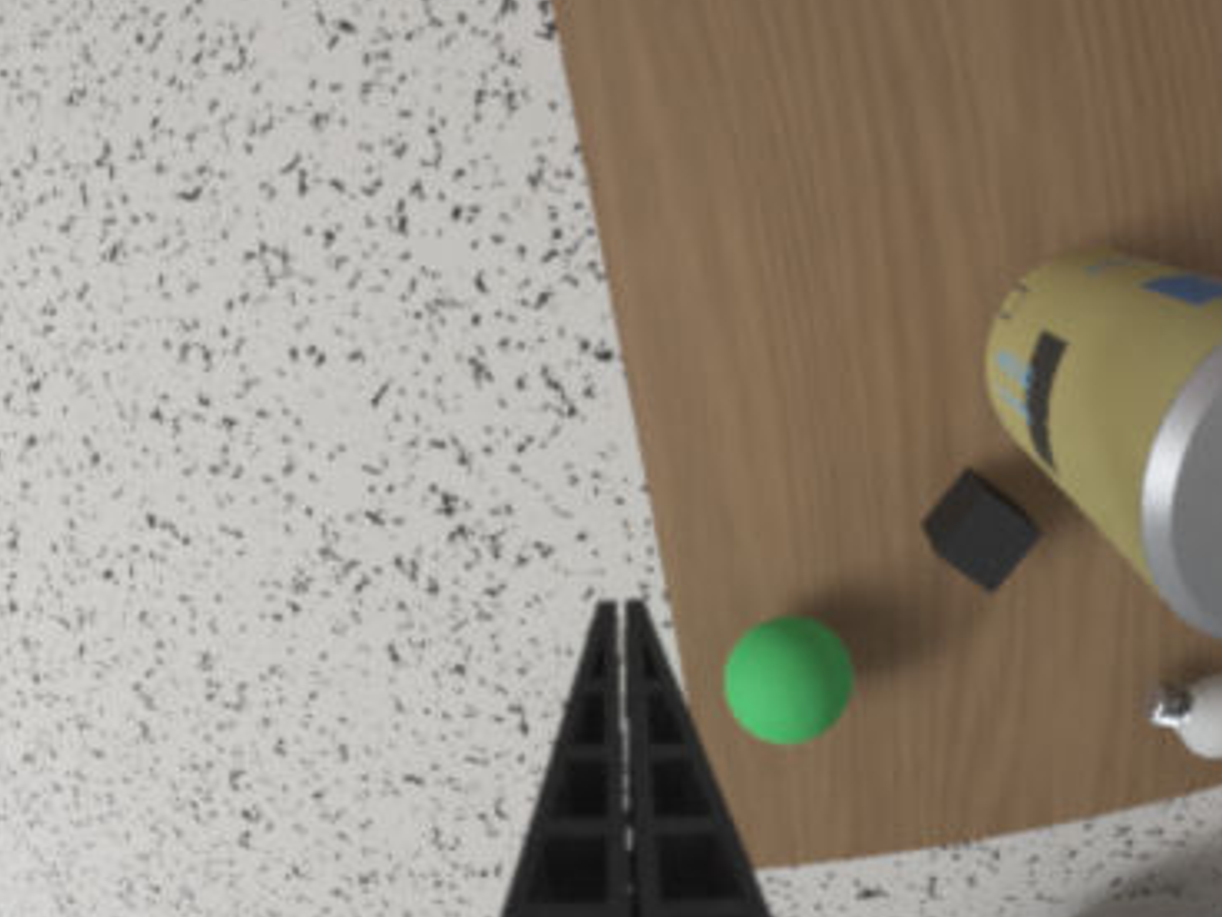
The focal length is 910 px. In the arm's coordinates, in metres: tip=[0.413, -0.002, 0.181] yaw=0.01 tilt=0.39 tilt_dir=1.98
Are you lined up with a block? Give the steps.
Block: pixel (981, 529)
Spot straight below the gripper: (671, 425)
Offset right in the image ~ 0.093 m
Offset up in the image ~ -0.021 m
Image right, in the arm's axes = (cos(yaw), sin(yaw)) = (cos(0.01), sin(0.01)) = (1.000, 0.010)
Image up, in the arm's axes = (-sin(yaw), cos(yaw)) = (-0.010, 1.000)
Move = offset right * image right + offset up * image up = 0.093 * (1.000, 0.010) + (-0.021) * (-0.010, 1.000) = (0.093, -0.020) m
Target = tip + move = (0.413, -0.002) + (0.093, -0.020) = (0.506, -0.022) m
Length of the move = sqrt(0.093**2 + (-0.020)**2) = 0.095 m
Lined up (within 0.02 m)? 0.095 >= 0.02, so no
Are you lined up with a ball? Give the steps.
Ball: pixel (788, 679)
Spot straight below the gripper: (671, 425)
Offset right in the image ~ 0.038 m
Offset up in the image ~ -0.064 m
Image right, in the arm's axes = (cos(yaw), sin(yaw)) = (cos(0.01), sin(0.01)) = (1.000, 0.010)
Image up, in the arm's axes = (-sin(yaw), cos(yaw)) = (-0.010, 1.000)
Move = offset right * image right + offset up * image up = 0.038 * (1.000, 0.010) + (-0.064) * (-0.010, 1.000) = (0.039, -0.064) m
Target = tip + move = (0.413, -0.002) + (0.039, -0.064) = (0.452, -0.066) m
Length of the move = sqrt(0.039**2 + (-0.064)**2) = 0.075 m
Lined up (within 0.02 m)? 0.075 >= 0.02, so no
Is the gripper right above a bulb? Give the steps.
Bulb: pixel (1203, 712)
Spot straight below the gripper: (671, 425)
Offset right in the image ~ 0.187 m
Offset up in the image ~ -0.087 m
Image right, in the arm's axes = (cos(yaw), sin(yaw)) = (cos(0.01), sin(0.01)) = (1.000, 0.010)
Image up, in the arm's axes = (-sin(yaw), cos(yaw)) = (-0.010, 1.000)
Move = offset right * image right + offset up * image up = 0.187 * (1.000, 0.010) + (-0.087) * (-0.010, 1.000) = (0.188, -0.085) m
Target = tip + move = (0.413, -0.002) + (0.188, -0.085) = (0.601, -0.087) m
Length of the move = sqrt(0.188**2 + (-0.085)**2) = 0.206 m
Lined up (within 0.02 m)? 0.206 >= 0.02, so no
